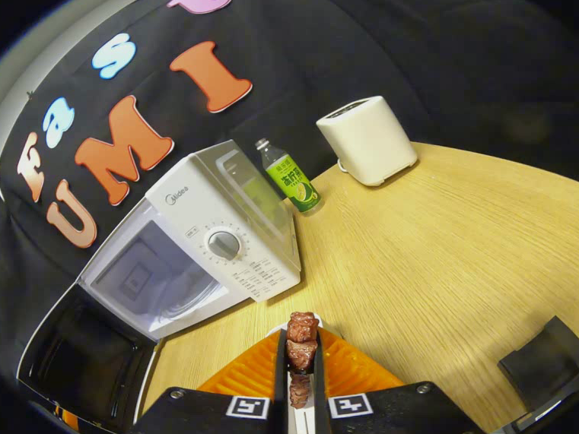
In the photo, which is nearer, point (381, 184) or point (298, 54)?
point (381, 184)

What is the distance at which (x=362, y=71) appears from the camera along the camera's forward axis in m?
0.65

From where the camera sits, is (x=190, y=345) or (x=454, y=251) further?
(x=190, y=345)

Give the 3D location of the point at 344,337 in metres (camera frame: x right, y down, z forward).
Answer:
(0.057, 0.143, 0.222)

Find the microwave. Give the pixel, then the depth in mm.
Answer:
(221, 240), 296 mm

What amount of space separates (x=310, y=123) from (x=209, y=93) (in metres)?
0.36

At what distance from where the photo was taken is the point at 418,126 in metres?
0.72

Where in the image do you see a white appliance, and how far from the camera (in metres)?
(368,140), 0.393 metres

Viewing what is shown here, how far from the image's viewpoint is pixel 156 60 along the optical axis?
0.60 m

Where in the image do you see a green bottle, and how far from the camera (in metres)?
(291, 183), 0.521 metres

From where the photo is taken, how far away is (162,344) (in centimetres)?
44.1

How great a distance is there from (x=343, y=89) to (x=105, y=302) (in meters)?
0.94

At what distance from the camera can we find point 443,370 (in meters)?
0.12

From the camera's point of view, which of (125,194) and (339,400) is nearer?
(339,400)

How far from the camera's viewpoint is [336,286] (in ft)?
0.99

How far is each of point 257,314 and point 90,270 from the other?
1.140 ft

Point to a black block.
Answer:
[541, 369]

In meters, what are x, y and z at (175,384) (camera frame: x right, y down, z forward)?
(-0.207, 0.334, 0.297)

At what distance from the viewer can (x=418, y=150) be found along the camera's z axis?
1.540 feet

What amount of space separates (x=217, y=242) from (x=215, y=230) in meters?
0.02

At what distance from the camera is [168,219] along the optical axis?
0.949ft
